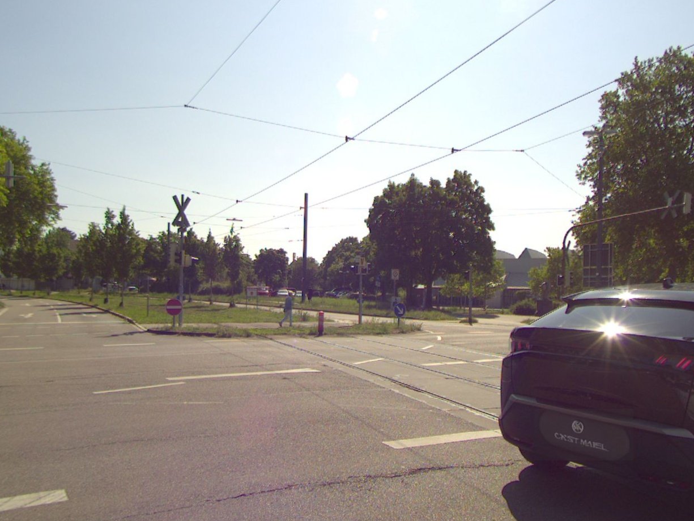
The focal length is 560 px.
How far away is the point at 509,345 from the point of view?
12.7 feet

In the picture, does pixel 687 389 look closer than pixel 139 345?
Yes

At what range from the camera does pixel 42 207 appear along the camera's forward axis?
5130cm

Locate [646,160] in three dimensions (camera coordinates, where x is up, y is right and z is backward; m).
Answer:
(5.91, 18.57, -36.50)

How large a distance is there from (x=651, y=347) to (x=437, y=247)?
1893 inches

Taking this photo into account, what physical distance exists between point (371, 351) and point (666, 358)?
32.9ft

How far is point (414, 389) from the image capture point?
833cm

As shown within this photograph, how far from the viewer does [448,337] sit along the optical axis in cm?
1814

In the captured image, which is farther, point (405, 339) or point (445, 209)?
point (445, 209)

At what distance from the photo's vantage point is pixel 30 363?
960cm

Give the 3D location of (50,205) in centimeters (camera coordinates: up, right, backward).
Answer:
(522, -2936, -5360)

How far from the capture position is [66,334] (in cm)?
1588

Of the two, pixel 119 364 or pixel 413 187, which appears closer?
pixel 119 364

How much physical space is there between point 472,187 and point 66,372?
50.1 meters

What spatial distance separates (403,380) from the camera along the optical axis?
30.0ft

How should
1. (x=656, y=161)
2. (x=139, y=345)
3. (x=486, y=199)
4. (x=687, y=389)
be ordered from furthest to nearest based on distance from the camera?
(x=486, y=199)
(x=656, y=161)
(x=139, y=345)
(x=687, y=389)

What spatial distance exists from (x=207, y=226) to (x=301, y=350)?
132 ft

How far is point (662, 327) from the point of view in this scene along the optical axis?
134 inches

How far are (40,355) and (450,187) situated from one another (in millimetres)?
48446

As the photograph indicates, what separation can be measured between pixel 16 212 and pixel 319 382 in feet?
180

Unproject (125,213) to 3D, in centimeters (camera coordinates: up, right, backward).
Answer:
(315, -1547, -3813)

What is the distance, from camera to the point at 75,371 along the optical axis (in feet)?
29.3

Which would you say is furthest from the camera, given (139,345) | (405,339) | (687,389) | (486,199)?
(486,199)
